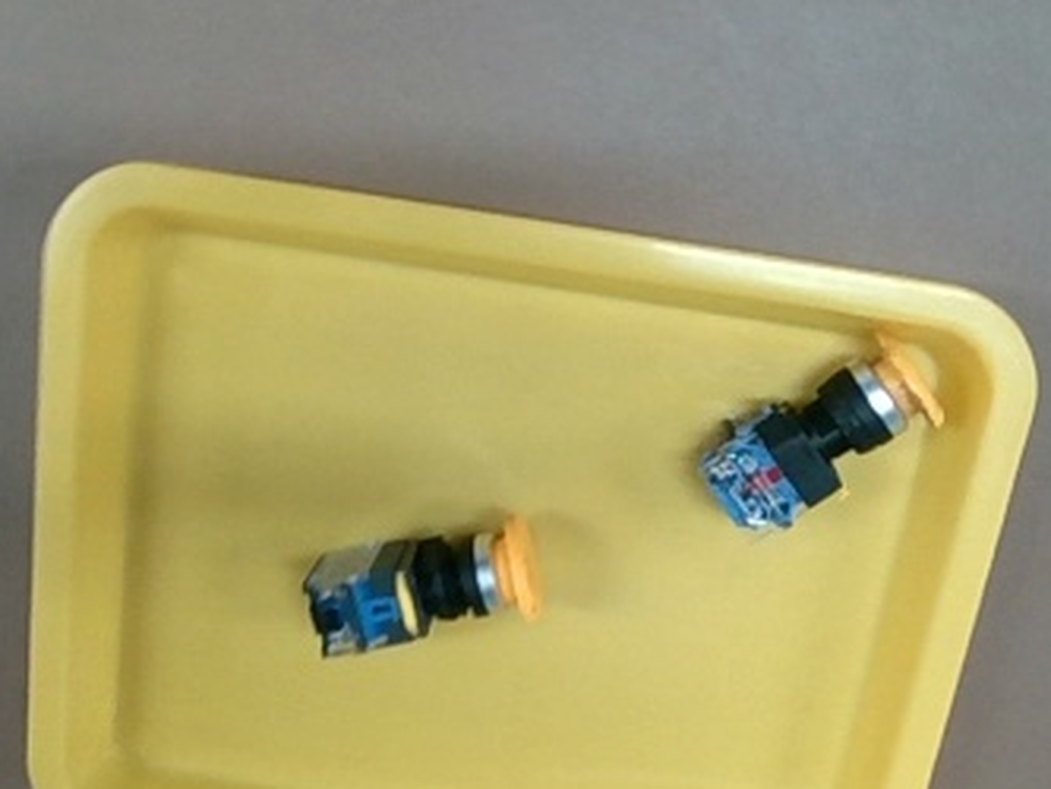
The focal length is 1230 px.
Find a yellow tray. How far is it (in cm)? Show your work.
Location: (99, 528)
Edges: (37, 499), (966, 645)
Size in pixels = √((966 − 37)² + (645 − 499)²) = 940 px
Real size ≈ 33.0 cm
Depth = focal length × real size ÷ size in pixels = 1230 × 33.0 ÷ 940 = 43.2 cm
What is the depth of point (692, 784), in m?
0.473
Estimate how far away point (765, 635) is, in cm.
45.3
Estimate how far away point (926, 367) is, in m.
0.410
